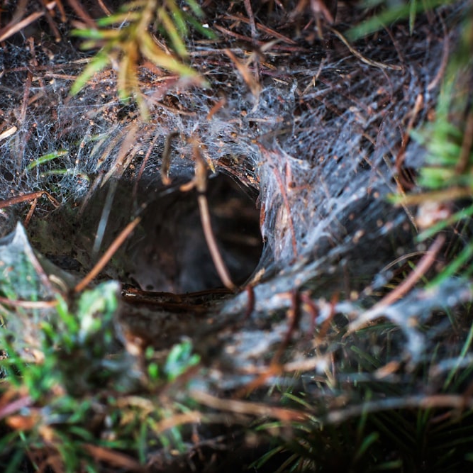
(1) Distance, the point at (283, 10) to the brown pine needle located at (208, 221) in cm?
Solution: ~4.5 centimetres
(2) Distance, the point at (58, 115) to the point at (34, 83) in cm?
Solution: ~0.7 centimetres
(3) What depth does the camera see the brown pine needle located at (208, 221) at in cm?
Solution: ~6.5 centimetres
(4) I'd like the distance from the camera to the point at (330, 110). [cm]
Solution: ~8.7 centimetres
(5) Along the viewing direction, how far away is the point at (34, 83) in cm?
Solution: ~9.4 centimetres
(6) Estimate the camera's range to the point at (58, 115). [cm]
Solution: ~9.7 centimetres
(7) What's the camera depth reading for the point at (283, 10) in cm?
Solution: ~8.6 centimetres
